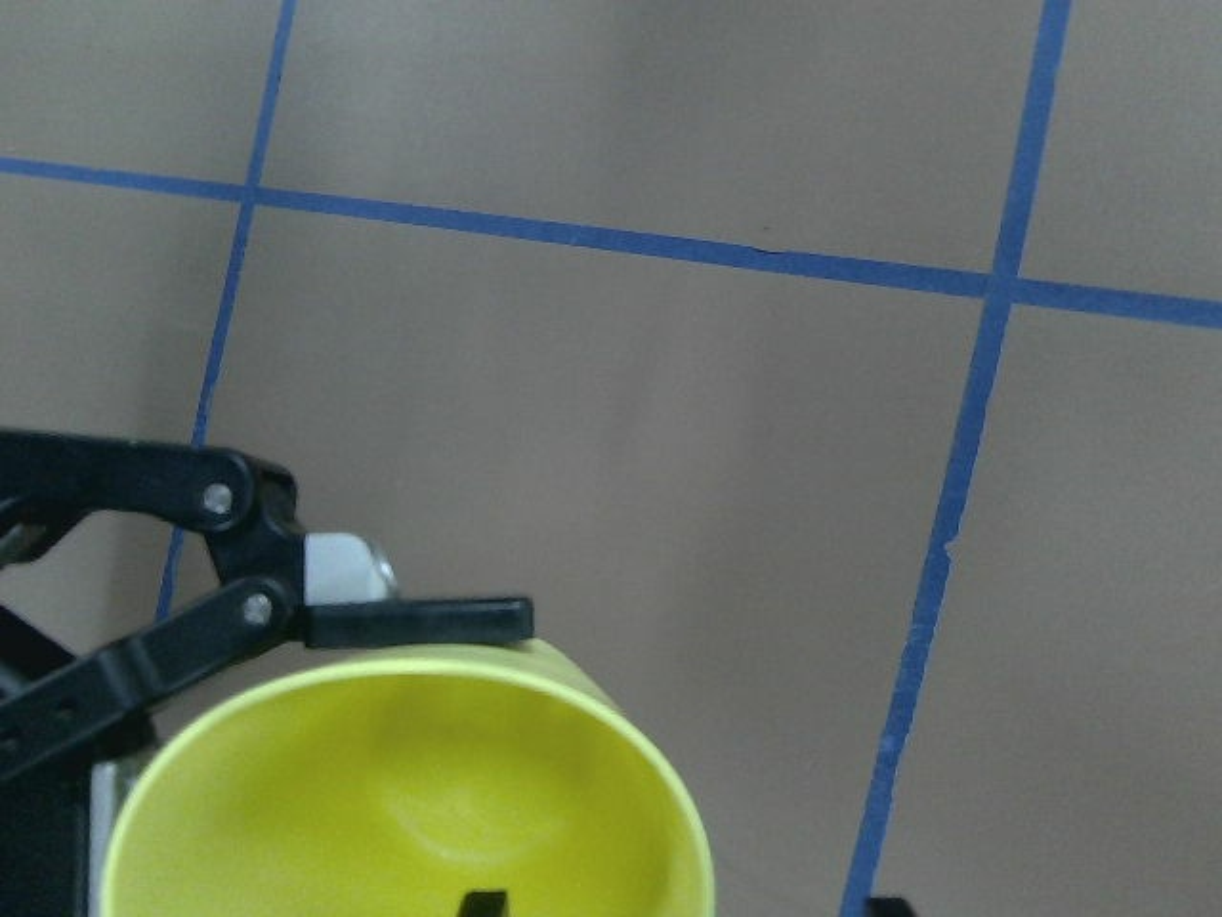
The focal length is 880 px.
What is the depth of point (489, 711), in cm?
20.3
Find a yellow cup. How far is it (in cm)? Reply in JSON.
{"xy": [392, 782], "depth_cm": 20.5}
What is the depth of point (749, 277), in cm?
38.8
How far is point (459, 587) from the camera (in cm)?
43.7
